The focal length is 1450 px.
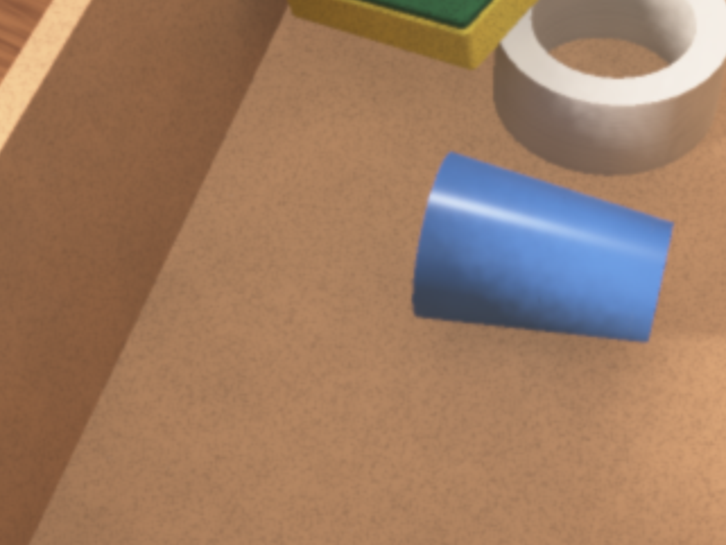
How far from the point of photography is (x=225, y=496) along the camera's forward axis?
584 millimetres

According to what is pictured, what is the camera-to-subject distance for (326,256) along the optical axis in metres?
0.655

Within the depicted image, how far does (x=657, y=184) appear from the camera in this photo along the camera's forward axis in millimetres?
674

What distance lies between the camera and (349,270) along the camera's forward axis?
2.134 feet

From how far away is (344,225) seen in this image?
0.666 m

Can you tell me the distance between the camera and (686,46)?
0.693 meters

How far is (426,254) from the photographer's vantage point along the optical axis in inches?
22.87

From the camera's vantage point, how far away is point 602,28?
72.7 cm
